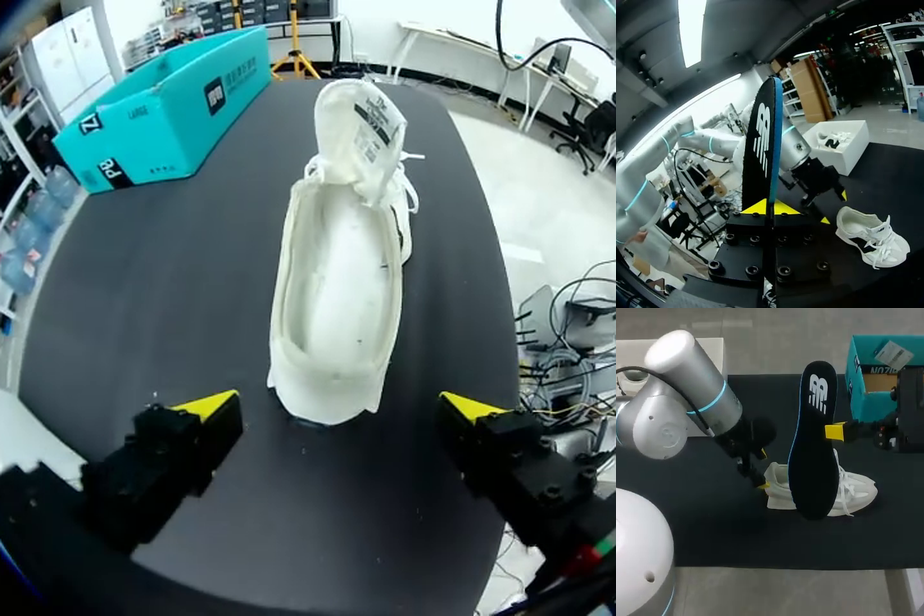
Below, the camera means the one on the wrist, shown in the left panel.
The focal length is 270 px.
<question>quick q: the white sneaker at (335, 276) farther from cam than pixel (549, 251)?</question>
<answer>No</answer>
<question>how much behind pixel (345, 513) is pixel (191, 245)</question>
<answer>4.4 inches.</answer>
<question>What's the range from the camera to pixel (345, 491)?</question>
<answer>I'd estimate 7.2 inches.</answer>
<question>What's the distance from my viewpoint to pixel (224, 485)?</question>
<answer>The camera is 7.5 inches from pixel (224, 485).</answer>
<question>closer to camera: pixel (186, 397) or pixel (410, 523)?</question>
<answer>Pixel (410, 523) sits closer.</answer>
